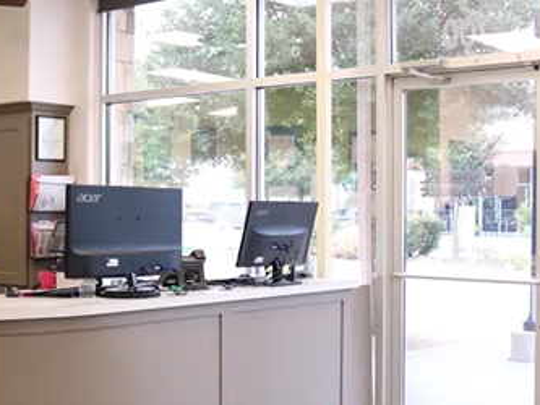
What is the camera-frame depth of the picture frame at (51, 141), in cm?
728.5
